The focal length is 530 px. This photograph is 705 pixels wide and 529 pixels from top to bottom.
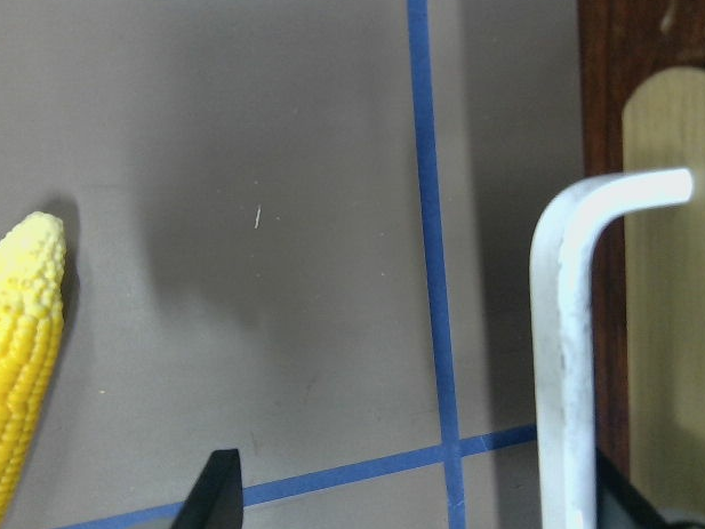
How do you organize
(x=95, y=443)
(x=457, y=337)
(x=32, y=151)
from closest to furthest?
(x=32, y=151), (x=95, y=443), (x=457, y=337)

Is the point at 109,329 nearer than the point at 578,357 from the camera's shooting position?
No

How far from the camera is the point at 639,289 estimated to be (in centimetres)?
15.0

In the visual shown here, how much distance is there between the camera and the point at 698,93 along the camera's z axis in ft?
0.418

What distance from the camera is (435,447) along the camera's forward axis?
0.278 metres

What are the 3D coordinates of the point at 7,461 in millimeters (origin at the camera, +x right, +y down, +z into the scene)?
(-128, 73, 197)

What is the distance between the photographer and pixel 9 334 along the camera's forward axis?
18.6 cm

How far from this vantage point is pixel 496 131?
0.859ft

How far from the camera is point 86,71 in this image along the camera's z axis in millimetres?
216

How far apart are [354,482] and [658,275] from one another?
7.32 inches

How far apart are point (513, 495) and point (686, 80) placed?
23.8 cm

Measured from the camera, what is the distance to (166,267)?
234 mm

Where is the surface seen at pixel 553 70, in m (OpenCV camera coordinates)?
(0.101, -0.097, 0.265)

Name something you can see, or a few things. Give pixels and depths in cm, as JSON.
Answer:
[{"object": "bent metal handle", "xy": [560, 336], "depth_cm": 12.9}]

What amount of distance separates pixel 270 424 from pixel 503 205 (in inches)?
6.23

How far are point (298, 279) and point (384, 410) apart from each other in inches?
3.20

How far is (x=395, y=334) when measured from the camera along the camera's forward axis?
26.4cm

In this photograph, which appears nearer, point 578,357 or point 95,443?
point 578,357
